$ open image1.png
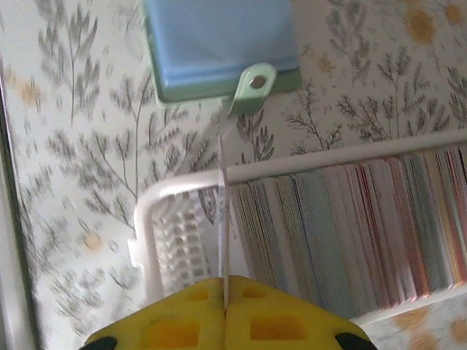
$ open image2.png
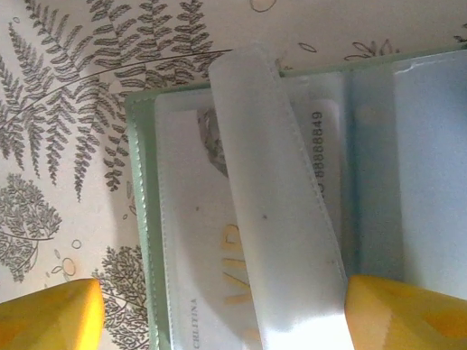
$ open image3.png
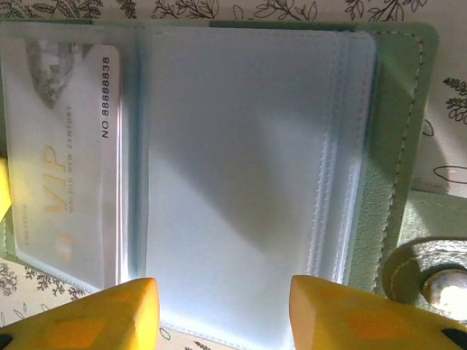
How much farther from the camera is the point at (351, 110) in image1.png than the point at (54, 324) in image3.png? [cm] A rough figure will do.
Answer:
20 centimeters
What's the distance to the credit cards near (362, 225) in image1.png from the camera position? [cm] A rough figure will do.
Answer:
20 centimeters
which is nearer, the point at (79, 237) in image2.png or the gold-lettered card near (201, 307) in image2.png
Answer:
The gold-lettered card near (201, 307) in image2.png
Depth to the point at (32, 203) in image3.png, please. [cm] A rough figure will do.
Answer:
13 centimeters
